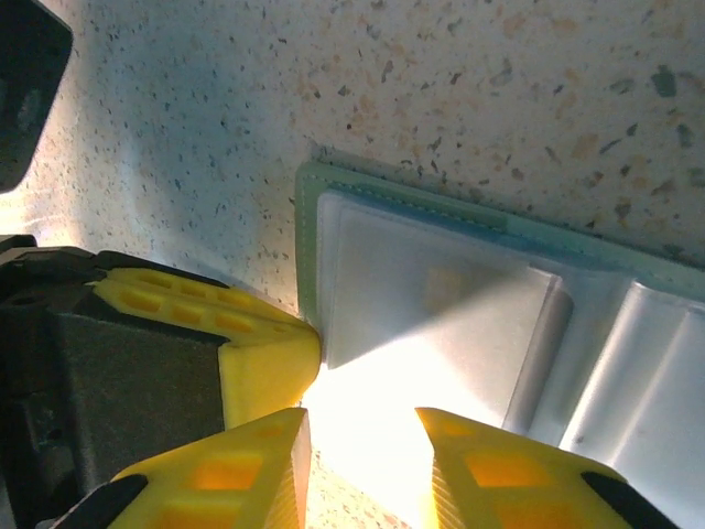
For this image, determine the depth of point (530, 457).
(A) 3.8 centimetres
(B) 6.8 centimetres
(B)
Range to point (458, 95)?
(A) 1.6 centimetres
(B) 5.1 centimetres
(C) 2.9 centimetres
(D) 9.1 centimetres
(D)
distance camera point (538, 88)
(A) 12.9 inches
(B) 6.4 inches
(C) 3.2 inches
(C)
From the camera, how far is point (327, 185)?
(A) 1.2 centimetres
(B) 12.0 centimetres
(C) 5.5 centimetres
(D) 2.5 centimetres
(B)
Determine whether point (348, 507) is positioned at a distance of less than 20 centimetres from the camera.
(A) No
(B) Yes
(B)
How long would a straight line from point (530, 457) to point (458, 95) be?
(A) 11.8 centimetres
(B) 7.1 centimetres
(B)
